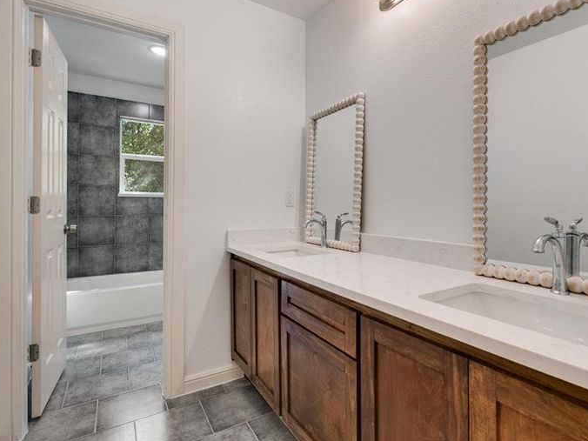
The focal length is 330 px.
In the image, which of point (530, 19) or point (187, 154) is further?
point (187, 154)

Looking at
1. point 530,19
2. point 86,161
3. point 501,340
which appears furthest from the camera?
point 86,161

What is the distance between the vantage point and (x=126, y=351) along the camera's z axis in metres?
2.67

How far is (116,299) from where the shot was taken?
314cm

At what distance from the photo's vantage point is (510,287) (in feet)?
3.40

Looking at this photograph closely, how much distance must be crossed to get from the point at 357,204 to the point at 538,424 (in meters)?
1.36

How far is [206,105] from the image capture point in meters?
2.07

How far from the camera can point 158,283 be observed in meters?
3.38

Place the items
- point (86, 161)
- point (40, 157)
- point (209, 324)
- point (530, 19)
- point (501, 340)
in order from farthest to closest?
1. point (86, 161)
2. point (209, 324)
3. point (40, 157)
4. point (530, 19)
5. point (501, 340)

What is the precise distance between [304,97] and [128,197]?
2.71 meters

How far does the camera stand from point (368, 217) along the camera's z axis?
1.84 meters

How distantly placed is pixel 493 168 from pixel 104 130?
4.08m

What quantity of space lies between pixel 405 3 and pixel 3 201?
7.07 ft

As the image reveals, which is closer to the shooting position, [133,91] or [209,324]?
[209,324]

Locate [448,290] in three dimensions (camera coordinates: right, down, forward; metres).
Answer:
(0.51, 0.23, 1.04)

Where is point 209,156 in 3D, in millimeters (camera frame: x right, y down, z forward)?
(-521, -408, 2093)

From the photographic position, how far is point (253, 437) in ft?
5.38

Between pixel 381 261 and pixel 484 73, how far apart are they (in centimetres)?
91

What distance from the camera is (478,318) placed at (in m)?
0.74

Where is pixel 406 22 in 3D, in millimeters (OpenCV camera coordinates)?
(570, -998, 1561)

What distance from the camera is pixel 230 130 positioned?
2156mm

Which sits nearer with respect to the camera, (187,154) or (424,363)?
(424,363)

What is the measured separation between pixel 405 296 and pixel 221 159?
155cm
